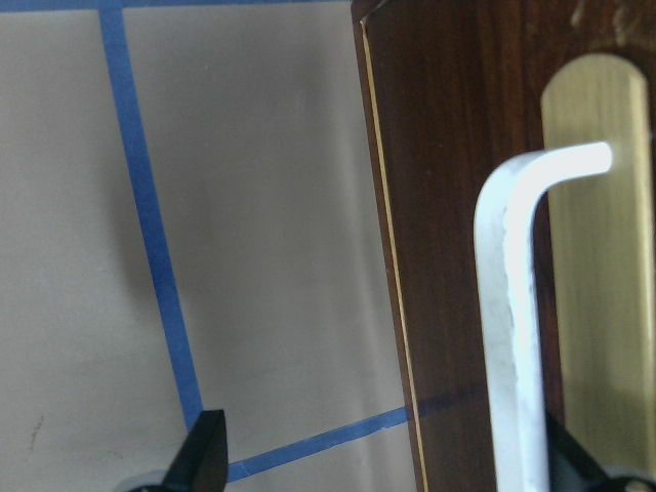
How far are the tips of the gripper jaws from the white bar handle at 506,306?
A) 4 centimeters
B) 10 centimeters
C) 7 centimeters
C
